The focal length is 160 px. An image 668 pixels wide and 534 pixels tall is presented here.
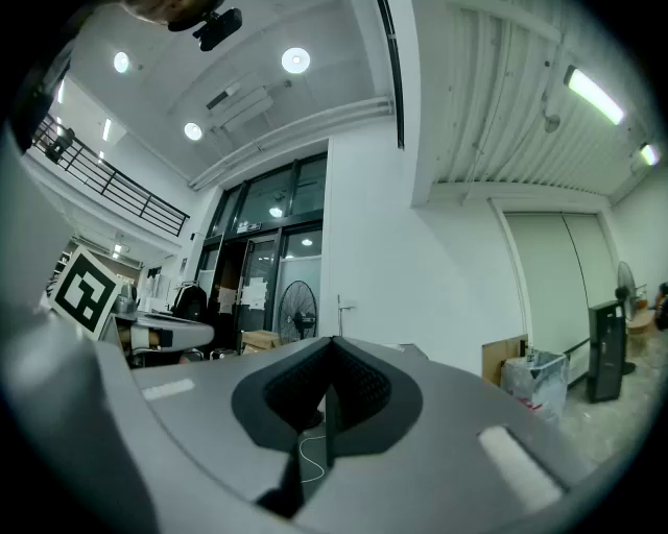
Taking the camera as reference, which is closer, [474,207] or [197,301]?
[474,207]

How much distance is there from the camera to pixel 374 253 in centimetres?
169.7

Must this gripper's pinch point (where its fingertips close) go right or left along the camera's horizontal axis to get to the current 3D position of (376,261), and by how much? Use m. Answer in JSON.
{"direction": "right", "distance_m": 0.448}

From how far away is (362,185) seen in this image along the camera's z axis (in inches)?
80.67

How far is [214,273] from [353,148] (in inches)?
141.67

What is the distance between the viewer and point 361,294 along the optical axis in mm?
1604

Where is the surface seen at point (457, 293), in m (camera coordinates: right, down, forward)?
(1.201, 0.313, 1.308)

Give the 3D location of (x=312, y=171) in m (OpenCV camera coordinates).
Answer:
(-0.476, -1.905, 3.050)

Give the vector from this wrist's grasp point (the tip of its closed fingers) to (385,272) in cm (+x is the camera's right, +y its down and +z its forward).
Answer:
(53.2, 6.1, 149.1)

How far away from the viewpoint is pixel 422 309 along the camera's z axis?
137.7 centimetres

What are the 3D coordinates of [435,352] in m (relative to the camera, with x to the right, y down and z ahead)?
(0.938, 0.844, 1.211)

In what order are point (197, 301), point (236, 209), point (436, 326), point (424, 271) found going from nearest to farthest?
1. point (436, 326)
2. point (424, 271)
3. point (197, 301)
4. point (236, 209)

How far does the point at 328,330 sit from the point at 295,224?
1.703m

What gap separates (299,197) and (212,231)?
8.887 ft

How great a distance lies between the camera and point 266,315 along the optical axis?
7.059 ft

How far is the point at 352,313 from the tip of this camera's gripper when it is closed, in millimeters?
1551

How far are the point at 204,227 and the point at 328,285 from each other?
153.37 inches

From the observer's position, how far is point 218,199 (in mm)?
3781

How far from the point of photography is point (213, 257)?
3.253 m

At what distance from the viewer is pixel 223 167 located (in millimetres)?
3390

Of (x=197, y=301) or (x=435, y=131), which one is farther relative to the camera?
(x=197, y=301)

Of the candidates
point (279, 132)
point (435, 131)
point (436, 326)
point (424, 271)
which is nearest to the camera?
point (435, 131)

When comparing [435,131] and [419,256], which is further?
[419,256]

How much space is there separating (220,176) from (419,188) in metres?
4.999

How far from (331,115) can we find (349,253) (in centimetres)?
286.9

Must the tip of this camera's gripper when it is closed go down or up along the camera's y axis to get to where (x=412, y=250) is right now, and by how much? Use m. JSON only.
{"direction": "up", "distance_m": 0.170}

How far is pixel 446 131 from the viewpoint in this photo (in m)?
0.966
